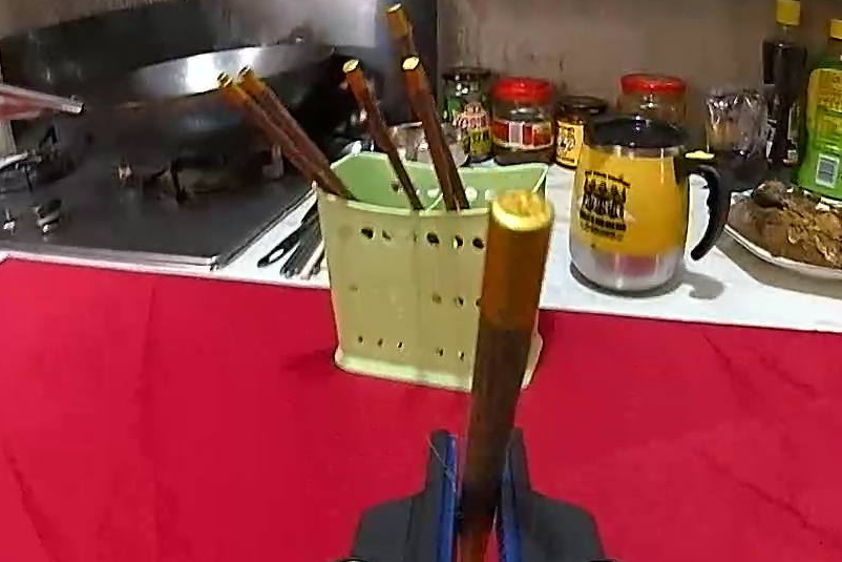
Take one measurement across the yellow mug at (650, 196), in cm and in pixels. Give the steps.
Actual size ≈ 14.4 cm
Endpoints: (638, 291), (661, 121)
Size in the image = √((661 − 638)² + (291 − 121)²) = 172 px
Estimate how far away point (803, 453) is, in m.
0.356
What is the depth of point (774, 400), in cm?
40.3
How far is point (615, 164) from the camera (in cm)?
49.4
